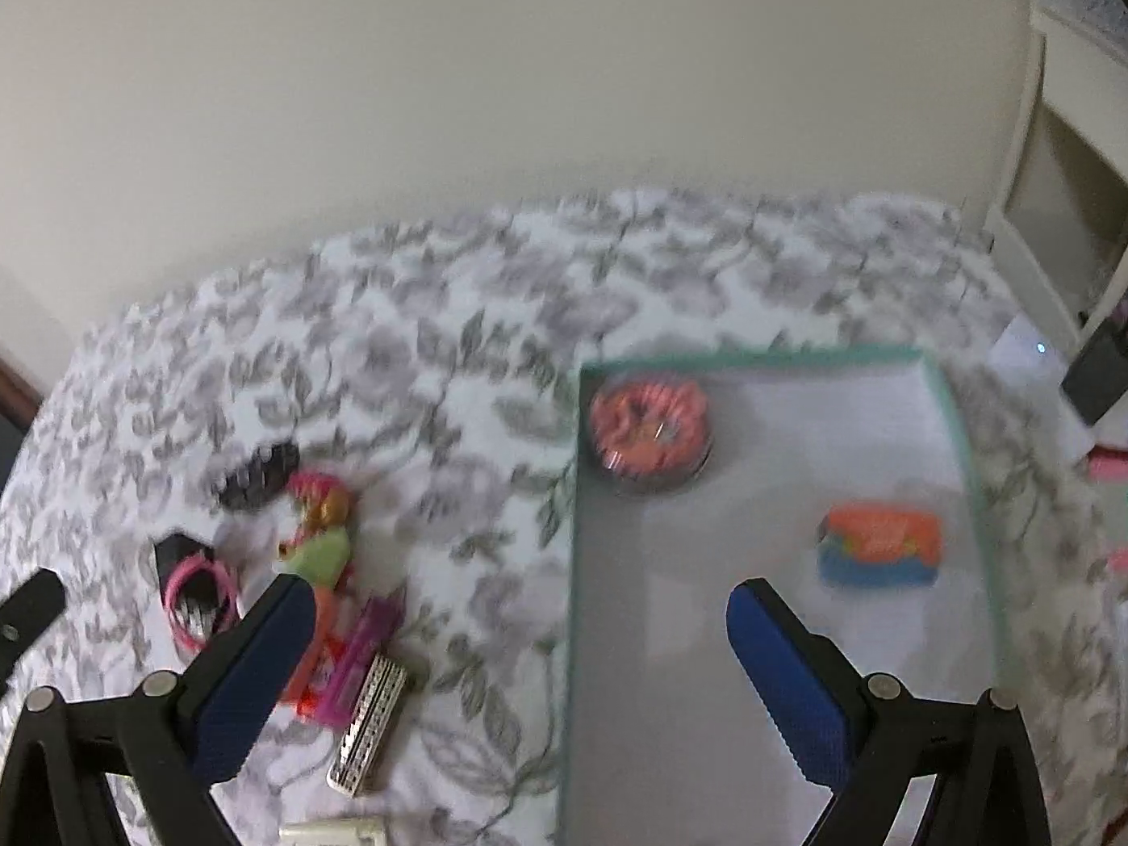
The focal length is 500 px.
1. Locate a harmonica with one point. Return JSON.
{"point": [369, 721]}
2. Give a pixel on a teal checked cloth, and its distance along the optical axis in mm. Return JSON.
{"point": null, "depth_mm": null}
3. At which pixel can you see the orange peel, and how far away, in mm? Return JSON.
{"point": null, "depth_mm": null}
4. Is there an orange-and-blue box in view? Return JSON.
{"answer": true}
